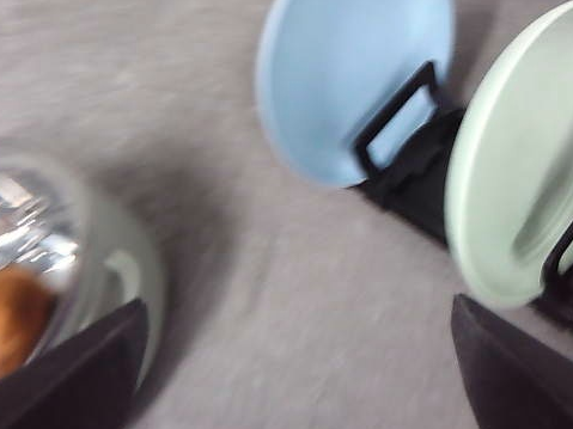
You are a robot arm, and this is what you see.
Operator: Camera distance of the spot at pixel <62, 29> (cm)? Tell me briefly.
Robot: Estimated at 75.5 centimeters.
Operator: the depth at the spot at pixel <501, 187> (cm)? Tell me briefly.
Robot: Looks like 34.9 centimeters.
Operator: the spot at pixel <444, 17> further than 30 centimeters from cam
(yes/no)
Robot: yes
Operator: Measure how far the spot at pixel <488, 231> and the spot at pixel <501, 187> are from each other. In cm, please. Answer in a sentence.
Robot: They're about 3.0 centimeters apart.
